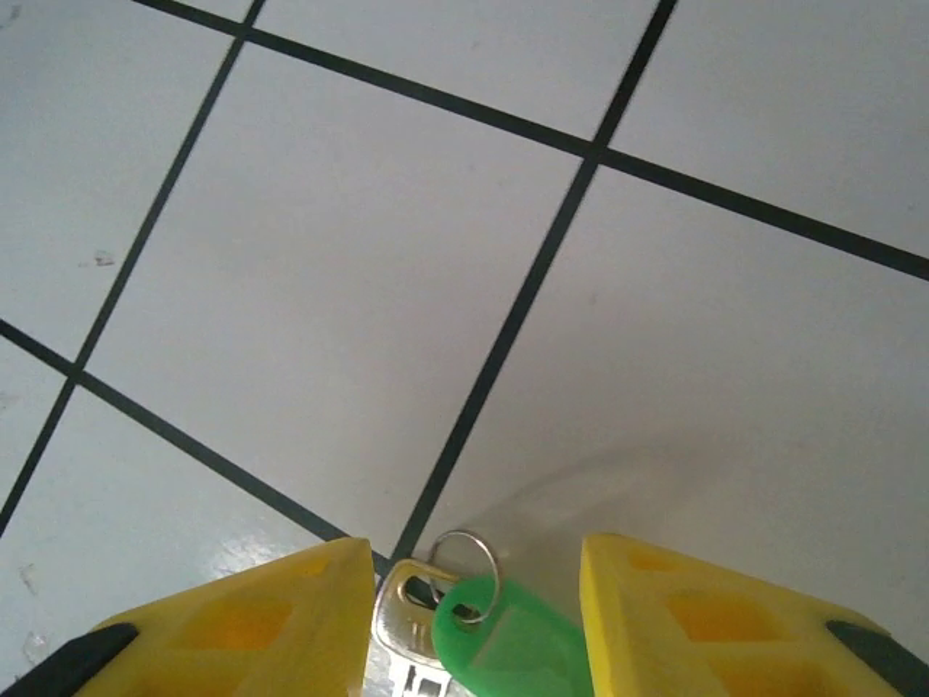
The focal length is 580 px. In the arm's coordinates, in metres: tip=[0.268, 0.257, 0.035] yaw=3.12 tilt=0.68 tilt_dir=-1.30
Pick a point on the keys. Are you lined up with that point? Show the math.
Keys: at (407, 622)
Going straight down, the gripper lands at: (505, 543)
Error right in the picture ≈ -0.022 m
Error up in the picture ≈ -0.016 m
Picture right, in the arm's axes = (cos(yaw), sin(yaw)) = (cos(3.12), sin(3.12)) = (-1.000, 0.022)
Picture up, in the arm's axes = (-sin(yaw), cos(yaw)) = (-0.022, -1.000)
Move = error right × picture right + error up × picture up = -0.022 × (-1.000, 0.022) + (-0.016) × (-0.022, -1.000) = (0.022, 0.016) m
New position = tip + move = (0.268, 0.257) + (0.022, 0.016) = (0.290, 0.273) m
Length of the move = √(0.022² + 0.016²) = 0.027 m
Lined up (within 0.02 m)? 0.027 ≥ 0.02, so no
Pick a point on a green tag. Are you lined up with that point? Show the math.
Green tag: at (508, 646)
Going straight down, the gripper lands at: (505, 543)
Error right in the picture ≈ 0.000 m
Error up in the picture ≈ -0.020 m
Picture right, in the arm's axes = (cos(yaw), sin(yaw)) = (cos(3.12), sin(3.12)) = (-1.000, 0.022)
Picture up, in the arm's axes = (-sin(yaw), cos(yaw)) = (-0.022, -1.000)
Move = error right × picture right + error up × picture up = 0.000 × (-1.000, 0.022) + (-0.020) × (-0.022, -1.000) = (0.000, 0.020) m
New position = tip + move = (0.268, 0.257) + (0.000, 0.020) = (0.268, 0.277) m
Length of the move = √(0.000² + 0.020²) = 0.02000 m
Lined up (within 0.02 m)? 0.02000 ≥ 0.02, so no
